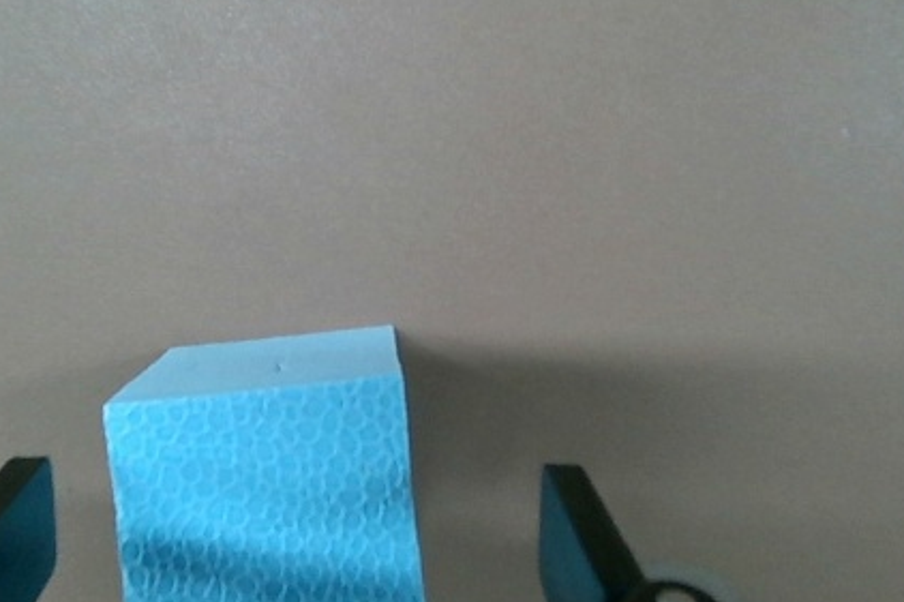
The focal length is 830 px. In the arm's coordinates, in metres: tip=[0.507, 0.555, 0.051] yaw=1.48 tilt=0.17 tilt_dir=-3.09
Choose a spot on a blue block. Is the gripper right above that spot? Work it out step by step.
Blue block: pixel (273, 508)
Going straight down, the gripper lands at: (304, 480)
Gap right in the image ≈ -0.005 m
Gap up in the image ≈ -0.001 m
Image right, in the arm's axes = (cos(yaw), sin(yaw)) = (cos(1.48), sin(1.48)) = (0.091, 0.996)
Image up, in the arm's axes = (-sin(yaw), cos(yaw)) = (-0.996, 0.091)
Move = gap right · image right + gap up · image up = -0.005 · (0.091, 0.996) + (-0.001) · (-0.996, 0.091) = (0.001, -0.005) m
Target = tip + move = (0.507, 0.555) + (0.001, -0.005) = (0.508, 0.550) m
Distance to move = √(0.001² + (-0.005)²) = 0.005 m
Lined up (within 0.02 m)? 0.005 < 0.02, so yes
